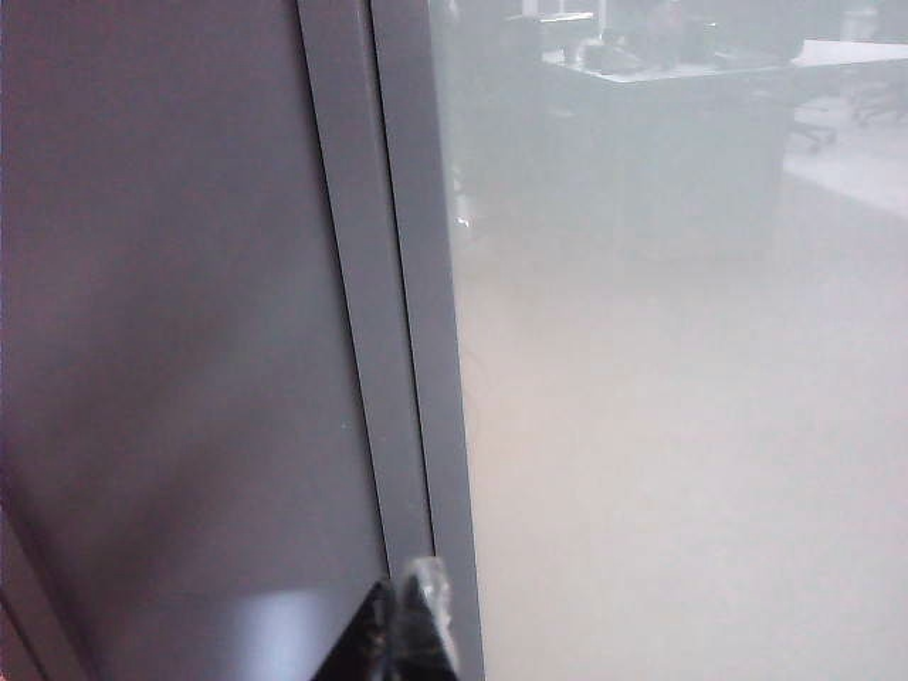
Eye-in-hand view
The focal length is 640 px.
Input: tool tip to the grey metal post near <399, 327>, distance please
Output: Roughly 241 millimetres.
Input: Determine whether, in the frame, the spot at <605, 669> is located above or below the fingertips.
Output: Below.
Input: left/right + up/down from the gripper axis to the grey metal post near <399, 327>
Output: Left by 28 millimetres and down by 87 millimetres.
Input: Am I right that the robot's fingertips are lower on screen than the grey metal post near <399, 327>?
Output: Yes.
